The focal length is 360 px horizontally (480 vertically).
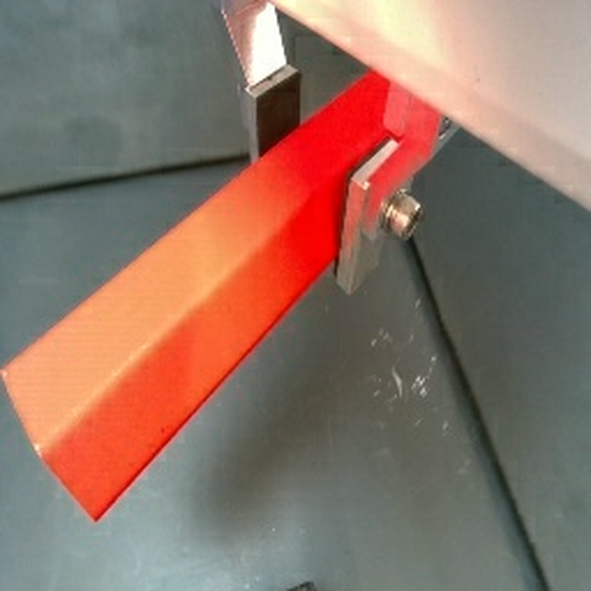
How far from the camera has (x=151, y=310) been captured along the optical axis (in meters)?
0.097

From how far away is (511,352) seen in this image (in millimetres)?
212

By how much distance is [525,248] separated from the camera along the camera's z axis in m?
0.218

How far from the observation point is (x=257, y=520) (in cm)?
19.9

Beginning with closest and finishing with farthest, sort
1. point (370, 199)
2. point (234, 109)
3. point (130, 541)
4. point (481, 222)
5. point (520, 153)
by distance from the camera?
1. point (520, 153)
2. point (370, 199)
3. point (130, 541)
4. point (481, 222)
5. point (234, 109)

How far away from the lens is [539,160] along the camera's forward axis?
6.0cm

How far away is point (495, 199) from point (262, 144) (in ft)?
0.574

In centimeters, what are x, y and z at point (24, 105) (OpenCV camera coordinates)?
(-20.6, -11.3, 27.9)

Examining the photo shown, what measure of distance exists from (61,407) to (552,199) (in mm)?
255

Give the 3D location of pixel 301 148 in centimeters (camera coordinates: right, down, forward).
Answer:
(0.5, -4.0, 13.0)

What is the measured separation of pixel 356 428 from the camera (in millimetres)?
222

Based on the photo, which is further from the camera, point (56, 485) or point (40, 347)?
point (56, 485)

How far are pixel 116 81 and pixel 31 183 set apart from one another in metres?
0.094

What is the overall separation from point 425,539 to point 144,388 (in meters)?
0.173

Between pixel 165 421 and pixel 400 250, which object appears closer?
pixel 165 421

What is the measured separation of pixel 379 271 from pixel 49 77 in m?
0.278

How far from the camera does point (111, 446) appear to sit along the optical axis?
0.301 feet

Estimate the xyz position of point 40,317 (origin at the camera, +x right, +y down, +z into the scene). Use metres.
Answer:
(-0.174, 0.010, 0.251)

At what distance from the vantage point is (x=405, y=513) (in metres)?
0.202

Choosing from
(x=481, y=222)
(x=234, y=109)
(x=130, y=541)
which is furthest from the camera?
(x=234, y=109)

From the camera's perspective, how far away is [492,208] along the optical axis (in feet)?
0.775

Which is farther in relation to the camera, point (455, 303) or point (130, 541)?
point (455, 303)

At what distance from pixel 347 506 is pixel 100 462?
5.90 inches
